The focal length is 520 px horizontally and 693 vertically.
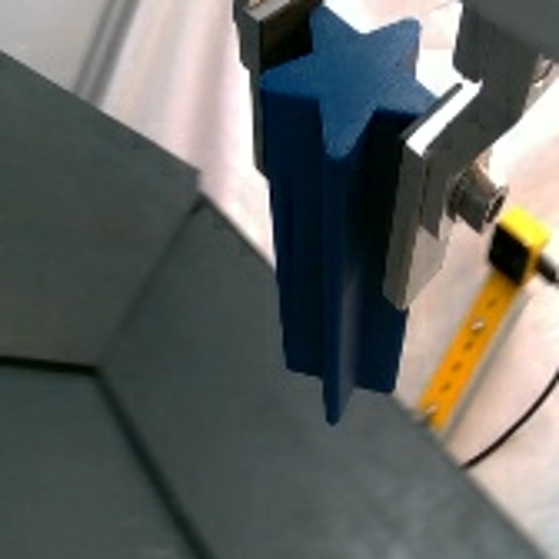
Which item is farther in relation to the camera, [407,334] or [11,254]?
[407,334]

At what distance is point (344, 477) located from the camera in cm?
44.4

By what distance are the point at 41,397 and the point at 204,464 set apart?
5.76 inches

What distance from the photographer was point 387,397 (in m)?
0.49

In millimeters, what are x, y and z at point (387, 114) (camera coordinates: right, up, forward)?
(24, 27, 115)

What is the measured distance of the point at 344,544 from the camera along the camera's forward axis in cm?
41.2

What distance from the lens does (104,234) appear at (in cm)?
54.6

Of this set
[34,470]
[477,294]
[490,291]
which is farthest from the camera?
[477,294]

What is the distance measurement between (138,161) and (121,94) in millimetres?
393

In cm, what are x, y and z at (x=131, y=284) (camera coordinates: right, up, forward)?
(-15.8, -0.5, 56.8)

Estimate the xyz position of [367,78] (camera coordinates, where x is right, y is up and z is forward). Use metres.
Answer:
(0.021, 0.036, 0.125)

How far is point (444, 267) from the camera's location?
582mm

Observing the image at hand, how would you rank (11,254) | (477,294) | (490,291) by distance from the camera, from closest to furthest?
1. (11,254)
2. (490,291)
3. (477,294)

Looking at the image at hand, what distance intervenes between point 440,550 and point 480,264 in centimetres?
25.4

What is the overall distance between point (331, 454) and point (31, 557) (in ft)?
0.79

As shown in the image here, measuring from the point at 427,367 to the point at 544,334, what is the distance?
0.12 meters

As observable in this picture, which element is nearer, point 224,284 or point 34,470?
point 34,470

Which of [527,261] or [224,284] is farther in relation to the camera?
[224,284]

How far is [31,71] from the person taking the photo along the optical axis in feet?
1.65

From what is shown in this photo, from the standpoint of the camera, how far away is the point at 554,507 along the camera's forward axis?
485mm

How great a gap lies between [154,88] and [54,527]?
652 millimetres

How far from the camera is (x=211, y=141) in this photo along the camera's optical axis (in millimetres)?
811

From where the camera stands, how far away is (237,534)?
419 millimetres
